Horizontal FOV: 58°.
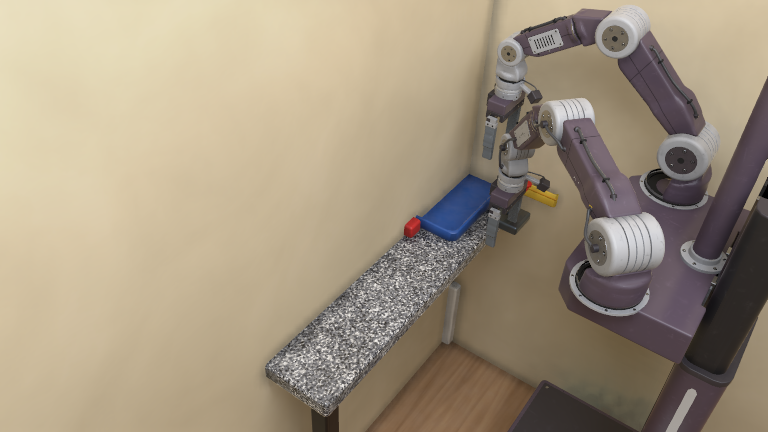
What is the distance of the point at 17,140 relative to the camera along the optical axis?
0.81 m

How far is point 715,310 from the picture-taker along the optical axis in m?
1.27

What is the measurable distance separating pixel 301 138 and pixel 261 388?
23.85 inches

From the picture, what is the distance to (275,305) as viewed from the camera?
144.4 centimetres

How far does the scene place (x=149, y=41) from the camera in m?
0.90

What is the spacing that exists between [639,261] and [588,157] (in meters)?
0.21

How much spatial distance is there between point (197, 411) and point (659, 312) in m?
0.90

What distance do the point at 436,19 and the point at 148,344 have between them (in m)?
0.90

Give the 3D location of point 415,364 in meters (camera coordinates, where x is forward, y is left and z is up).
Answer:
(2.387, -0.109, -0.515)

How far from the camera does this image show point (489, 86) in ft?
6.08

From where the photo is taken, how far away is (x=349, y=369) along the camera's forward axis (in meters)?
1.51

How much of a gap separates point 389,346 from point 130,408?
61.1 cm

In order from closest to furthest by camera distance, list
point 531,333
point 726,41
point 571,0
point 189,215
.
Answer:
point 189,215
point 726,41
point 571,0
point 531,333

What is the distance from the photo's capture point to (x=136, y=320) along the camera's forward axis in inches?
43.52

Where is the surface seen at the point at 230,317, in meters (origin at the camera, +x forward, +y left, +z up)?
(1.324, 0.295, -0.195)

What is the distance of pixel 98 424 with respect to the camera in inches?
44.60

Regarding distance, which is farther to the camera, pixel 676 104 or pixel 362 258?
pixel 362 258

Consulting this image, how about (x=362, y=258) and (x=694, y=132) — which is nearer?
(x=694, y=132)

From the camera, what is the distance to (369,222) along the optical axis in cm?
164.7

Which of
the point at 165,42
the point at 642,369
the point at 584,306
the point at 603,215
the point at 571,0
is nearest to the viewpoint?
the point at 165,42

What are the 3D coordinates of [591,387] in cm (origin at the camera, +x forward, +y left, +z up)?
(222.3, -67.0, -55.4)

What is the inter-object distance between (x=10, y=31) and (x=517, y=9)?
123.0 cm

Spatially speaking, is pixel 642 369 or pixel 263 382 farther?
pixel 642 369
